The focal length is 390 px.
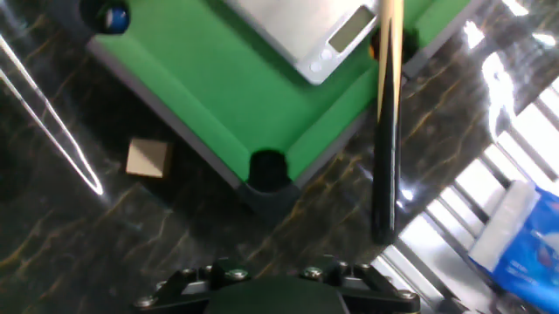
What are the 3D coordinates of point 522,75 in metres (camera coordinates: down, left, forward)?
(-0.077, -0.236, 0.389)

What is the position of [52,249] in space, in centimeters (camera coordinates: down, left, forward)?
(8.8, 20.9, 36.1)

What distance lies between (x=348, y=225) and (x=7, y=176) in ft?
1.036

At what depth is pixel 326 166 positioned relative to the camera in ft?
1.242

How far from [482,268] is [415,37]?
0.730ft

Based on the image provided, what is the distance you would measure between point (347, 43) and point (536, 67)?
0.214m

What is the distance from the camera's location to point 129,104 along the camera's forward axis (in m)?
0.360

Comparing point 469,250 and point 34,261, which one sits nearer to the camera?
point 34,261

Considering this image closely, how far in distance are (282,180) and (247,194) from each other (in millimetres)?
32

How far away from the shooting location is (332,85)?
321mm

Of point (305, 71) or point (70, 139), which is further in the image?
point (70, 139)

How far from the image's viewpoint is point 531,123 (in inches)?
15.48

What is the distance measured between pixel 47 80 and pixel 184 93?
14.2cm

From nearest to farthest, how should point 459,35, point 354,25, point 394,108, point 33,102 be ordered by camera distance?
1. point 394,108
2. point 354,25
3. point 33,102
4. point 459,35

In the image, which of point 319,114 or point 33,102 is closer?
point 319,114

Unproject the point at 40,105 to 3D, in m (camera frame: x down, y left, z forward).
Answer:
(-0.042, 0.216, 0.354)

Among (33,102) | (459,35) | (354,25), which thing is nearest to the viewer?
(354,25)

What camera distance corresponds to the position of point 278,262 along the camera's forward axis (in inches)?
14.91

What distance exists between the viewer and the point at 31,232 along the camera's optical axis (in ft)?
1.176

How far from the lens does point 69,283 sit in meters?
0.365

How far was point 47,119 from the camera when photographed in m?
0.355

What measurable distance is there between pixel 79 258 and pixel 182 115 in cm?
17.9

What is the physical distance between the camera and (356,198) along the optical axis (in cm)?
38.2
